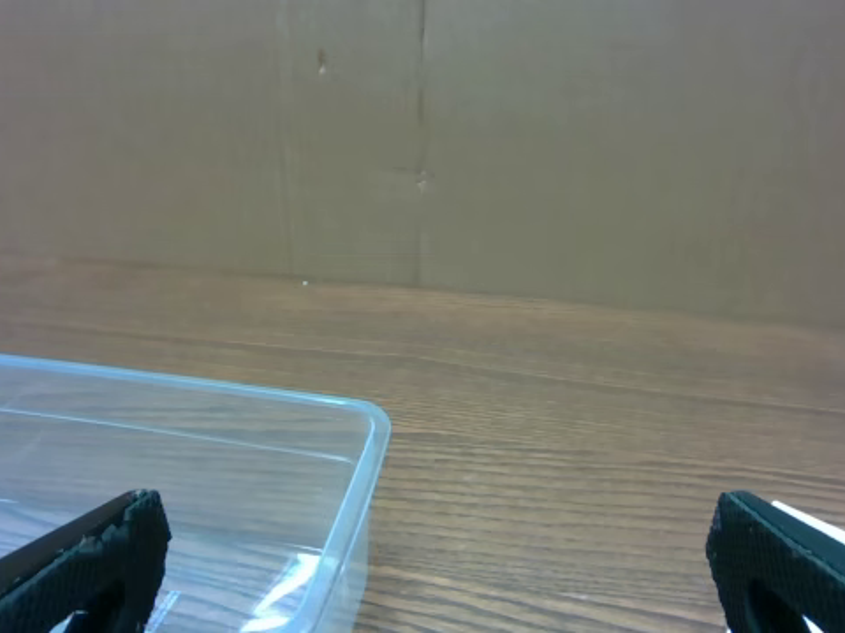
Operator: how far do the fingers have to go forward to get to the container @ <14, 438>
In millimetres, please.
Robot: Approx. 187 mm.
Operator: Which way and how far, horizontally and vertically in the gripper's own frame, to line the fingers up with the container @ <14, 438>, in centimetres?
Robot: 23.5 cm to the left and 12.5 cm down.
